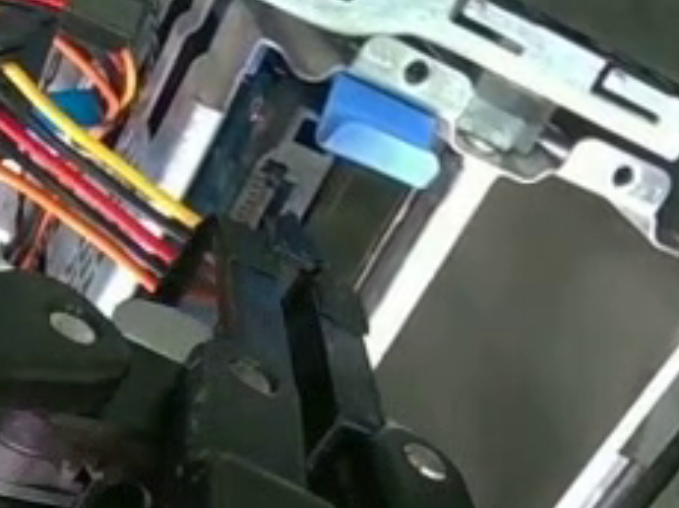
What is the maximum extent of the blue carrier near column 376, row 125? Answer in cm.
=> 1.7 centimetres
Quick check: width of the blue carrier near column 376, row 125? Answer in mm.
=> 10 millimetres
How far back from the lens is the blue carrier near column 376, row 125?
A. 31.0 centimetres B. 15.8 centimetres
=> B.
